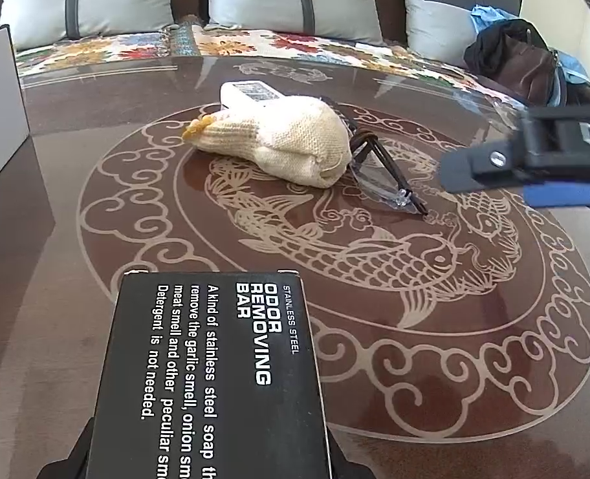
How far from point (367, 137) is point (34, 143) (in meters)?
0.25

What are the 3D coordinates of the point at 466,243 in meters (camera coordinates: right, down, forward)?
(0.109, -0.002, 0.236)

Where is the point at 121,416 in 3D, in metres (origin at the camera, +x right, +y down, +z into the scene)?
(-0.041, 0.042, 0.081)

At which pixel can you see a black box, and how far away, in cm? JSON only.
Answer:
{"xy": [207, 448], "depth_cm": 8.0}

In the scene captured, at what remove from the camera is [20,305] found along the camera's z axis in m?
0.14

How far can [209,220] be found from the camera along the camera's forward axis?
20.6 centimetres

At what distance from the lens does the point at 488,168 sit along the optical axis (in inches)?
6.07

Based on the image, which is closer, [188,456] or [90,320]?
[188,456]

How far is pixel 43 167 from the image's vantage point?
0.770 feet

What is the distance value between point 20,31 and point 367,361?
1.31m

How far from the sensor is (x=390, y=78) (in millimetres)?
547

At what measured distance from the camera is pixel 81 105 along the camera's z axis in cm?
33.3

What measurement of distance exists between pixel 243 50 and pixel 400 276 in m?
0.83

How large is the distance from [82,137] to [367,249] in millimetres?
227

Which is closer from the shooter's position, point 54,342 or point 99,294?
point 54,342

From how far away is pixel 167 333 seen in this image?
0.10 m

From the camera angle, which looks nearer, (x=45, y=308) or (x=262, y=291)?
(x=262, y=291)

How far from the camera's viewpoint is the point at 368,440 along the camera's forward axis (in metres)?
0.12
